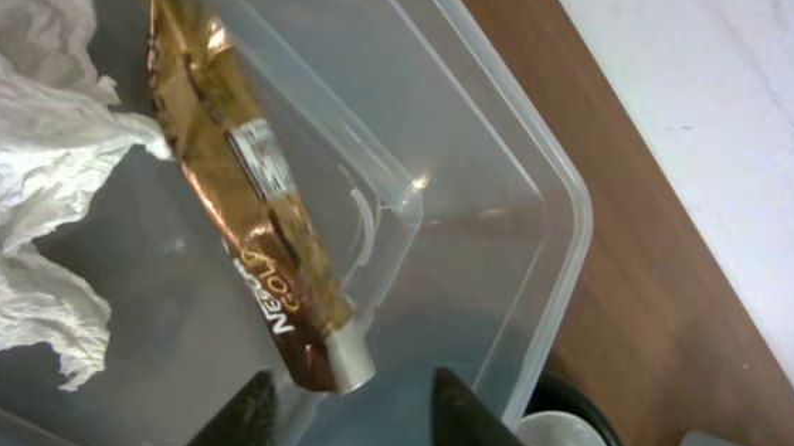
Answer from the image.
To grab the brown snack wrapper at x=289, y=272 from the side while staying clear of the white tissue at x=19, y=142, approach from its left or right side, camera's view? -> right
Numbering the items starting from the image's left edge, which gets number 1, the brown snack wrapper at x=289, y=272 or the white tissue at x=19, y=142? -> the white tissue
